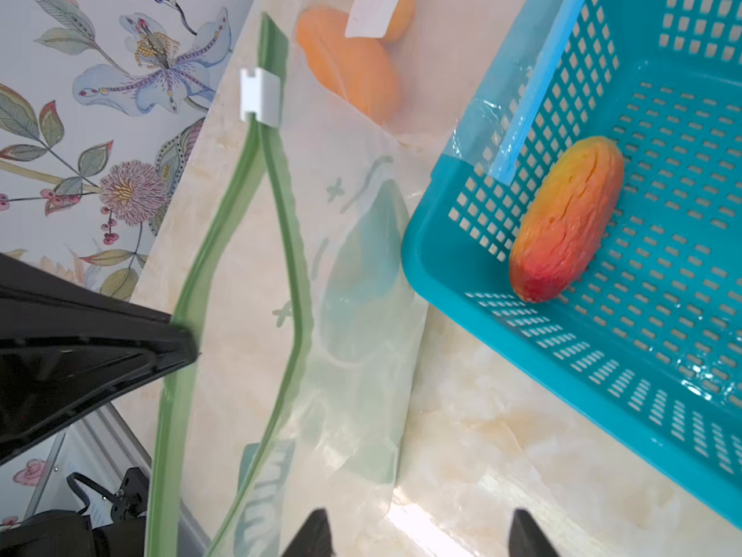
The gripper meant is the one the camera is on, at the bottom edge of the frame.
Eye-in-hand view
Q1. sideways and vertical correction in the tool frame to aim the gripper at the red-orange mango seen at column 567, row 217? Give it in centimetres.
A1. The gripper should go 9.0 centimetres right and 2.9 centimetres up.

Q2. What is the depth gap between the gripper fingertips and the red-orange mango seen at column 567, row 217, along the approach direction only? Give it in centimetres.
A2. About 19.1 centimetres along the axis.

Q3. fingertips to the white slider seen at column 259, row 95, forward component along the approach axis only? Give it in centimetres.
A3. About 8.7 centimetres.

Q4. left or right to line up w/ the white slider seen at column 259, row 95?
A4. For the white slider seen at column 259, row 95, it's left.

